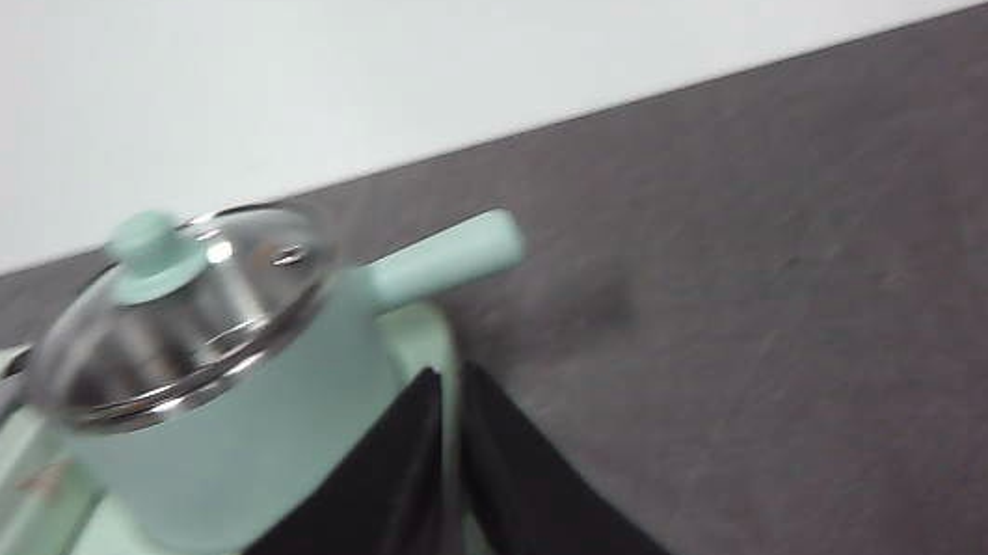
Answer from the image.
[request] The lid @ (205, 297) — real length?
[reply] around 15.0 cm
